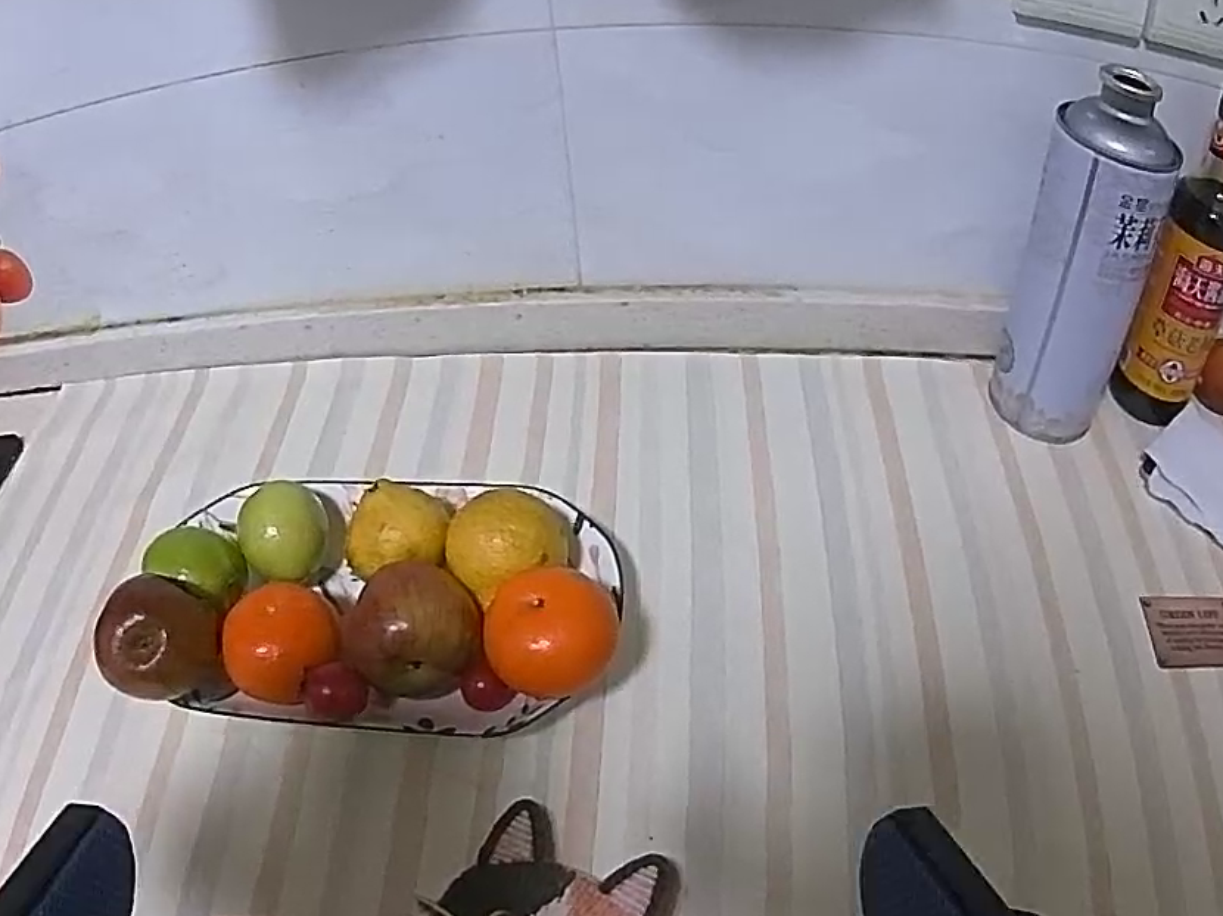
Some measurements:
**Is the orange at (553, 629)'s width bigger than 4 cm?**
Yes

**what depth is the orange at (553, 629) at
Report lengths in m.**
About 0.405 m

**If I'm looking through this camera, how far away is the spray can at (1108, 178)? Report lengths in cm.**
About 37.3 cm

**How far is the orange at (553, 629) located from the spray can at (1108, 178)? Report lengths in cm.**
About 38.2 cm

